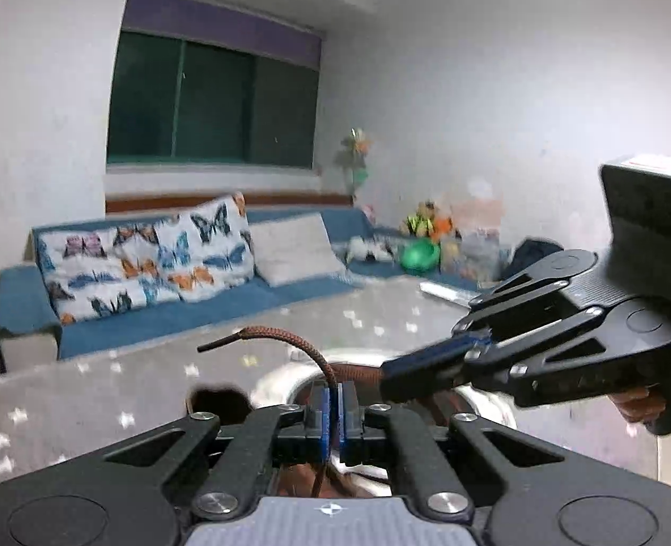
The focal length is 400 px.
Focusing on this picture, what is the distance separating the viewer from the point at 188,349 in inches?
22.31

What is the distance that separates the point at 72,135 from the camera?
1.56 meters

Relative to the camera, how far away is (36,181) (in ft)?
4.84

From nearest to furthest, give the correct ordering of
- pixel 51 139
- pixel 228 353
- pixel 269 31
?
pixel 228 353, pixel 51 139, pixel 269 31

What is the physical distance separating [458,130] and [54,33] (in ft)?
8.49

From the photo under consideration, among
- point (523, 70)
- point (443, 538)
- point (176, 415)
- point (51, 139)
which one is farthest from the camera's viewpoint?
point (523, 70)

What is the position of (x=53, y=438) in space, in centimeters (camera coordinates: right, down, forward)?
(-30.3, 17.2, 31.4)

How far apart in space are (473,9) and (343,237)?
2.00m

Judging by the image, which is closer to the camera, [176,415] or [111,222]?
[176,415]

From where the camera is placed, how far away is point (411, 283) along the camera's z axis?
1045 mm

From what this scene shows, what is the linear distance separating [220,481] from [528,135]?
8.783 ft

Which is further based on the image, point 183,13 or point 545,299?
point 183,13

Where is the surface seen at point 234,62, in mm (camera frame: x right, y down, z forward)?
(-811, -1724, 2818)

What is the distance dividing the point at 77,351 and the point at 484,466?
140.4 cm

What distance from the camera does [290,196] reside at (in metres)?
3.05

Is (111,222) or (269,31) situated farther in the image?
(269,31)

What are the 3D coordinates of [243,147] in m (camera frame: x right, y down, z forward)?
(-0.752, -1.040, 3.087)

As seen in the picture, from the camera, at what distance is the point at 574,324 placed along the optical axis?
6.77 inches

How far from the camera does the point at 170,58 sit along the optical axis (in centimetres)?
242.9

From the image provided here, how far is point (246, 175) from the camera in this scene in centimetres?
297.6

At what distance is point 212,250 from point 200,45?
1793 mm

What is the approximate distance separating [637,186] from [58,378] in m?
0.63

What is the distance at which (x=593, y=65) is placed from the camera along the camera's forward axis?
180.7cm
